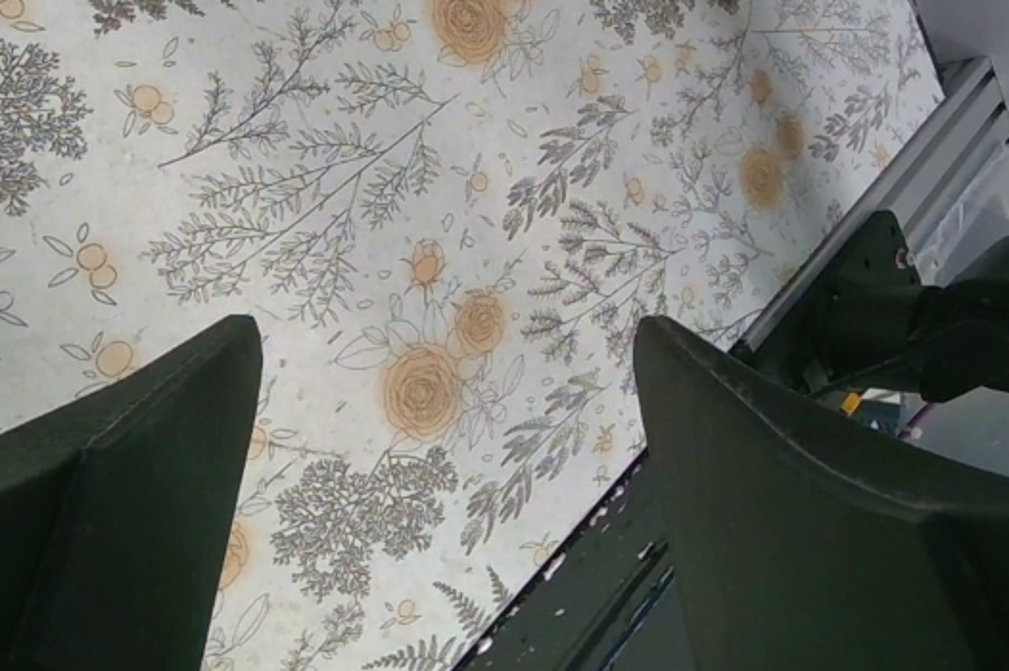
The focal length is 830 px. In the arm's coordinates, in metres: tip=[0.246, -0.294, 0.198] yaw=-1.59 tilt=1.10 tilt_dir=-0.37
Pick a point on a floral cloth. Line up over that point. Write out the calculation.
Floral cloth: pixel (156, 46)
Where the gripper would land: (173, 318)
Error right in the picture ~ -0.011 m
Error up in the picture ~ 0.100 m
Picture right, in the arm's axes = (cos(yaw), sin(yaw)) = (cos(-1.59), sin(-1.59)) = (-0.019, -1.000)
Picture up, in the arm's axes = (-sin(yaw), cos(yaw)) = (1.000, -0.019)
Move = error right * picture right + error up * picture up = -0.011 * (-0.019, -1.000) + 0.100 * (1.000, -0.019) = (0.100, 0.009) m
New position = tip + move = (0.246, -0.294) + (0.100, 0.009) = (0.346, -0.285) m
Distance to move = sqrt(0.100**2 + 0.009**2) = 0.100 m
Already lined up (within 0.02 m)? 0.100 >= 0.02, so no
